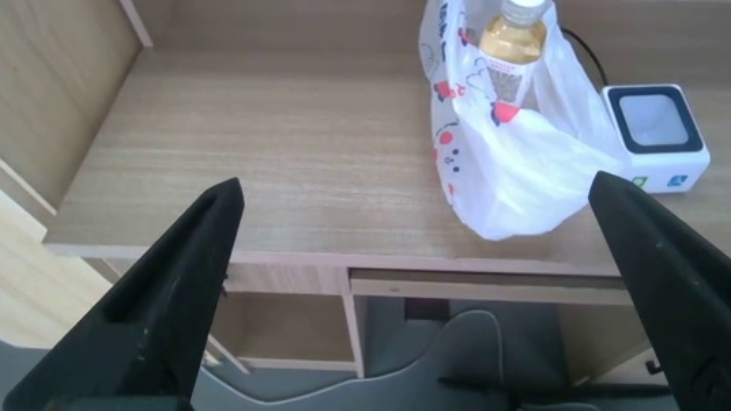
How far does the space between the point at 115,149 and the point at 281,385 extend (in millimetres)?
692

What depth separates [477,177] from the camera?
1.358ft

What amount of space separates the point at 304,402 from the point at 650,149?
33.58 inches

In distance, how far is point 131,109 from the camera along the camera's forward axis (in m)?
0.561

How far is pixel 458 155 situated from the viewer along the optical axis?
46.4cm

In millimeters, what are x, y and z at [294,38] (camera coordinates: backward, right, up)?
(-639, -100, 233)

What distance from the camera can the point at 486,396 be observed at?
3.286 ft

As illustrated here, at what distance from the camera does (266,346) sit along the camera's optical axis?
3.162 feet

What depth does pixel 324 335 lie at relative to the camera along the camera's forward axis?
3.212 ft

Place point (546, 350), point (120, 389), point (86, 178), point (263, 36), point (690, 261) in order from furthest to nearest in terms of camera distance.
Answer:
point (546, 350) > point (263, 36) > point (86, 178) > point (690, 261) > point (120, 389)

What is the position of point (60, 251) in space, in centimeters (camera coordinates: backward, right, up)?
(-47.1, -31.6, -4.7)

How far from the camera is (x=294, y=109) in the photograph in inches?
22.03

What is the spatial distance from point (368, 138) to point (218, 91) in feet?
0.674

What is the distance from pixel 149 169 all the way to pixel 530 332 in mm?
920

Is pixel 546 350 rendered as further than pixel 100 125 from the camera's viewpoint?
Yes

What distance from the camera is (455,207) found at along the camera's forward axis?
1.475 feet

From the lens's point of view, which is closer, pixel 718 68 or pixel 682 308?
pixel 682 308

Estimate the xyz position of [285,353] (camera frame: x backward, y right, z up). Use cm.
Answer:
(-96.0, -17.1, -31.2)

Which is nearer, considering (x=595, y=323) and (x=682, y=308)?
(x=682, y=308)

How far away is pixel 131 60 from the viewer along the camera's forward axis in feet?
2.022

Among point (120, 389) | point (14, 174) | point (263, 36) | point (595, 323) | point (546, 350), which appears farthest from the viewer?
point (546, 350)

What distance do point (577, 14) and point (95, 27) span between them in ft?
2.146

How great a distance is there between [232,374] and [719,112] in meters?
1.018
